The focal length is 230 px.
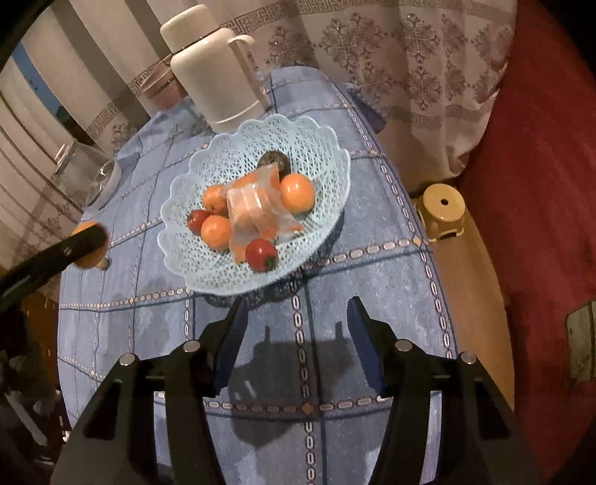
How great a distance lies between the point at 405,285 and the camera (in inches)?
7.20

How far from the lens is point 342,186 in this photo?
18.7cm

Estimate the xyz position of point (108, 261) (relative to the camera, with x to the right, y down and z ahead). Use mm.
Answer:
(-358, 32, 331)

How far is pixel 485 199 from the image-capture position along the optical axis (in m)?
0.699

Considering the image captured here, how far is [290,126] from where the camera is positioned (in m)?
0.245

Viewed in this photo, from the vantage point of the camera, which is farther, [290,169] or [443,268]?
[443,268]

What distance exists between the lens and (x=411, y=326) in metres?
0.167

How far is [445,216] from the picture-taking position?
0.759 meters

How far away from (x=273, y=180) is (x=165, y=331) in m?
0.215

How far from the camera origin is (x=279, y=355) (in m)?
0.185

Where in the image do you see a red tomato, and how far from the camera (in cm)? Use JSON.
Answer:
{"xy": [262, 254], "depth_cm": 20.0}

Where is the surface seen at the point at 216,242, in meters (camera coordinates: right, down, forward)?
(-0.081, -0.002, 0.224)

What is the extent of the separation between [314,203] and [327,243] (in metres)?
0.044

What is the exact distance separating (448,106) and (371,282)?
0.709m

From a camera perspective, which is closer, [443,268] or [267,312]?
[267,312]

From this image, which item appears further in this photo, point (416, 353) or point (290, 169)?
point (290, 169)

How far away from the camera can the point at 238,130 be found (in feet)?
0.861

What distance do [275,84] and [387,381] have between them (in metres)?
0.509
